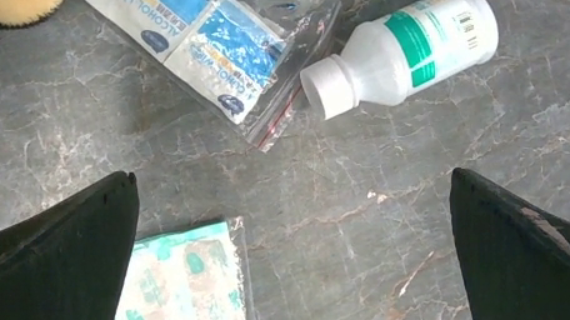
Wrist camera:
Q: From this vantage point, how far off is the white green-labelled plastic bottle near (409, 49), in cm? A rough figure will do. Tell me briefly.
A: 27 centimeters.
Q: how wide the white green-labelled plastic bottle near (409, 49) is, in cm? A rough figure will do. Tell me briefly.
A: Maybe 4 centimeters.
Q: The white green-labelled plastic bottle near (409, 49) — real length, in cm? A rough figure will do. Tell me briefly.
A: Around 10 centimeters long.
